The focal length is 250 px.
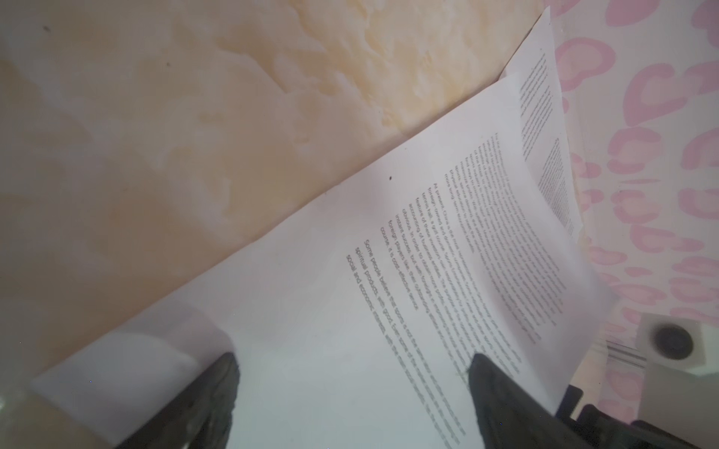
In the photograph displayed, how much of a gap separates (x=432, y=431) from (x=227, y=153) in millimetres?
183

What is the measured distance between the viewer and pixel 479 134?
0.605ft

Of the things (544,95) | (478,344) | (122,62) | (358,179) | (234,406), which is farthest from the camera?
(544,95)

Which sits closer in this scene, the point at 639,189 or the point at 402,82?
the point at 402,82

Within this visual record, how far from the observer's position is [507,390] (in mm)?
73

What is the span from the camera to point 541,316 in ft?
0.693

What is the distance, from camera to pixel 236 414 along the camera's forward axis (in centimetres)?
9.7

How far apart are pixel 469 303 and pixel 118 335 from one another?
188mm

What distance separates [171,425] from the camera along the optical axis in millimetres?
63

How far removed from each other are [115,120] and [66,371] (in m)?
0.067

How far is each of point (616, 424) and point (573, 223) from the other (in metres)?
0.320

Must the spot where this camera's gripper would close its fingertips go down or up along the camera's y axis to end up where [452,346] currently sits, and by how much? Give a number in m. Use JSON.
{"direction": "down", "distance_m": 0.026}

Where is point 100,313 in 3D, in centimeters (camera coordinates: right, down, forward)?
(-7.3, 2.5, 7.3)

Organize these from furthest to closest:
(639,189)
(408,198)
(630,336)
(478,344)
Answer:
1. (630,336)
2. (639,189)
3. (478,344)
4. (408,198)

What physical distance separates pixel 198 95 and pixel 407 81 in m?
0.103

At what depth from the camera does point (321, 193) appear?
11.3 centimetres

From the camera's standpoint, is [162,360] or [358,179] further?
[358,179]

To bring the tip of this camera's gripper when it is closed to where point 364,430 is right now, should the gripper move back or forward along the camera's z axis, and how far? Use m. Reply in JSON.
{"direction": "forward", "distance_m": 0.037}

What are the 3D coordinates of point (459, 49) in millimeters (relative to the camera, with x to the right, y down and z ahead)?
(69, -105, 162)

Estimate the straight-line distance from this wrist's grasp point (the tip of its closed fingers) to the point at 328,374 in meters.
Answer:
0.033

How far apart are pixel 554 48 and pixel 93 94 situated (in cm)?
35.7

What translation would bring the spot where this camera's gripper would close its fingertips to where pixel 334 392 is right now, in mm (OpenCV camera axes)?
(-8, 26, 28)

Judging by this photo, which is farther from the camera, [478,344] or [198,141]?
[478,344]

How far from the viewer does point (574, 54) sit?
294 mm

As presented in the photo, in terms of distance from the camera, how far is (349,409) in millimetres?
127

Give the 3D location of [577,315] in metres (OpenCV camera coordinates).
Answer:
(0.206, 0.078, 0.229)

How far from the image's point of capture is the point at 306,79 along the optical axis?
104 mm
